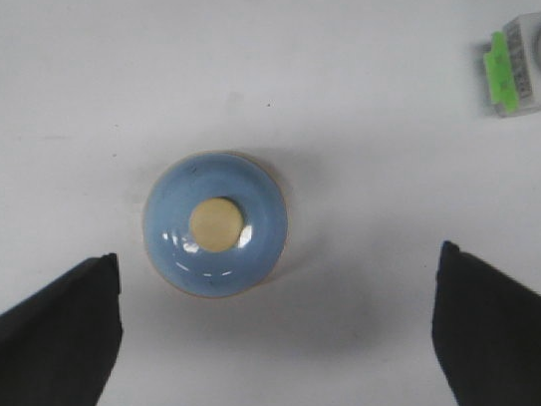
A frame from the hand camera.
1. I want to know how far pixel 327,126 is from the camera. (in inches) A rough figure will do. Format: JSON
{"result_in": 9}
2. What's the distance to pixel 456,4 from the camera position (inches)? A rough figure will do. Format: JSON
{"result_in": 10}
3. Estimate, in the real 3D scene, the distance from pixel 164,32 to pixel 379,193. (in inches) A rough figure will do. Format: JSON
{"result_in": 5}
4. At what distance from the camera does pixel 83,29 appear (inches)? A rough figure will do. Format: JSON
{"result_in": 9}
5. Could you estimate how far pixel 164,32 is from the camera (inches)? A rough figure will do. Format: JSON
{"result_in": 9}
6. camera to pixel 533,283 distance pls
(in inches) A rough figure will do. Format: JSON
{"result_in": 9}
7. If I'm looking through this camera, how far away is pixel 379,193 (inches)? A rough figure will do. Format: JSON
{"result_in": 9}
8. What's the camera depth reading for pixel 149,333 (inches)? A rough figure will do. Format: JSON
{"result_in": 9}
